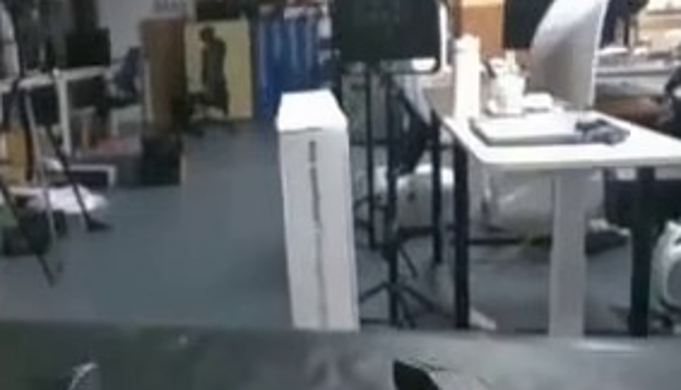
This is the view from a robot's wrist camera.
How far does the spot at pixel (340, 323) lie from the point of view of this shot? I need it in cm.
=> 134.8
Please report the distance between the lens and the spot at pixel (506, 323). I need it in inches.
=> 108.6
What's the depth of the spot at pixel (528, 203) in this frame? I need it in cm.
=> 379.2
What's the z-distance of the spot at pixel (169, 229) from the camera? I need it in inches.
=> 159.3
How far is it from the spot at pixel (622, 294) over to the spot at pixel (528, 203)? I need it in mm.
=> 845
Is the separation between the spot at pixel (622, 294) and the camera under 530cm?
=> yep
